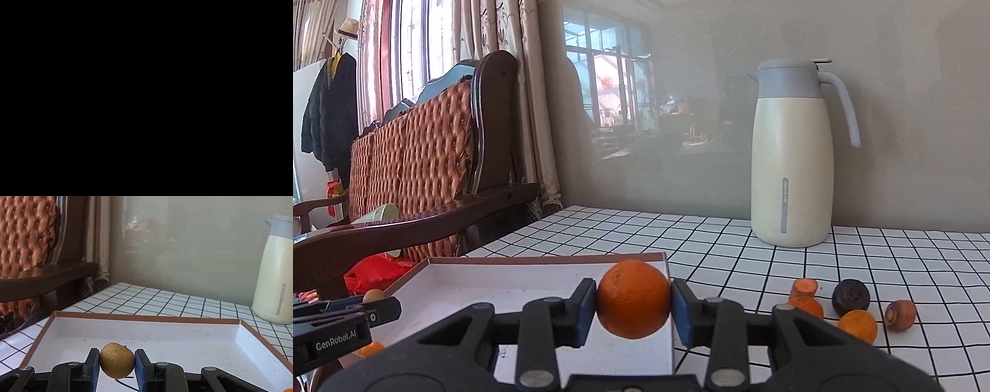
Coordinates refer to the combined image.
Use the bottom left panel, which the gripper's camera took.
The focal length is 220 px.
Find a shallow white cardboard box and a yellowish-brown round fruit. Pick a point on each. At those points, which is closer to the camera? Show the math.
Shallow white cardboard box: pixel (273, 354), depth ≈ 25.0 cm
Yellowish-brown round fruit: pixel (117, 361), depth ≈ 13.8 cm
Depths: 13.8 < 25.0
Closer to the camera: yellowish-brown round fruit
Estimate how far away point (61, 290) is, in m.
0.60
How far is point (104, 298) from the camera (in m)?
0.57
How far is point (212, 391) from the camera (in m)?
0.08
